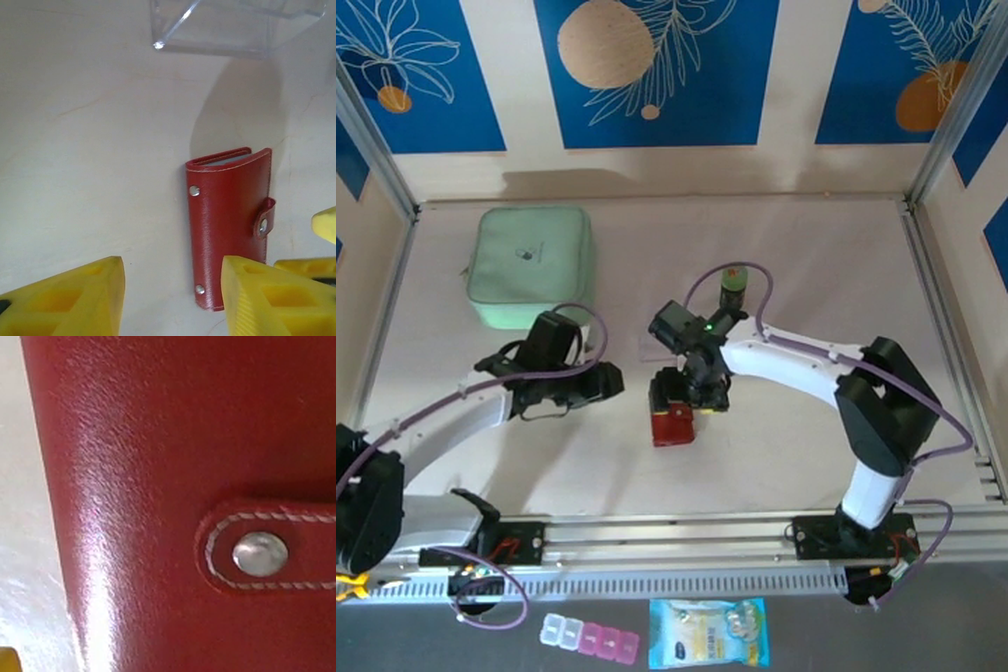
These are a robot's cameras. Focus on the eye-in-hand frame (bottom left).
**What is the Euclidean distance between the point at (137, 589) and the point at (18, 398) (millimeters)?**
56 millimeters

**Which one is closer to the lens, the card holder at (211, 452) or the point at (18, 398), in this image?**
the card holder at (211, 452)

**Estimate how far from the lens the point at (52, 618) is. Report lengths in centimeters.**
18 centimeters

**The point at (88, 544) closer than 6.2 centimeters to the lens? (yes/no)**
no

